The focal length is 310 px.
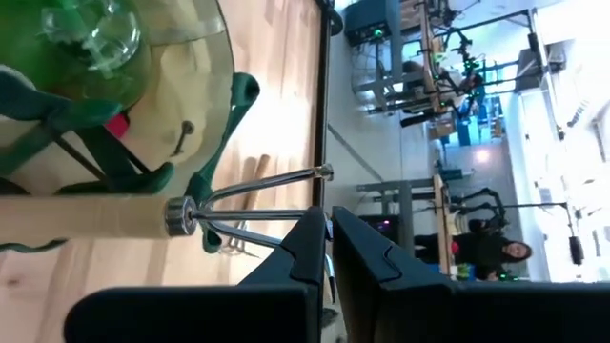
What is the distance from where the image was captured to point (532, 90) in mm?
4396

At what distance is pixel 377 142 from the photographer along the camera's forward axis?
4019mm

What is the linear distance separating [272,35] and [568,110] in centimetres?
516.4

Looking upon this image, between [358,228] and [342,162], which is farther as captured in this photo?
[342,162]

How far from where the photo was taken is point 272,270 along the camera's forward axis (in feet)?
0.208

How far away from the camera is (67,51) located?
172 millimetres

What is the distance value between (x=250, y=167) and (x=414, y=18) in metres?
3.533

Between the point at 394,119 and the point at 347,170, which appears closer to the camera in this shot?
the point at 347,170

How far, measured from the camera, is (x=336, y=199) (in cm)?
277.5

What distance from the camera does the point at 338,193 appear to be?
282.7cm

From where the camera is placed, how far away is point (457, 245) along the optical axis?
9.566ft

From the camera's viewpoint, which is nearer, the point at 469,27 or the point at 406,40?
the point at 406,40

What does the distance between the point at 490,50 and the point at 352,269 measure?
4720 millimetres

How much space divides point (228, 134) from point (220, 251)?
21.0 centimetres

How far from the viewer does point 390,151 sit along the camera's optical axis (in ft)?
14.477

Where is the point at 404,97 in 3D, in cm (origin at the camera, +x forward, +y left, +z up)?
(366.2, -119.0, 86.3)

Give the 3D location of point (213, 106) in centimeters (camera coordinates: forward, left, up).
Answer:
(23.2, 6.7, 4.8)

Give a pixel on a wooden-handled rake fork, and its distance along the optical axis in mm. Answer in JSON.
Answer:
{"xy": [86, 218], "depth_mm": 103}
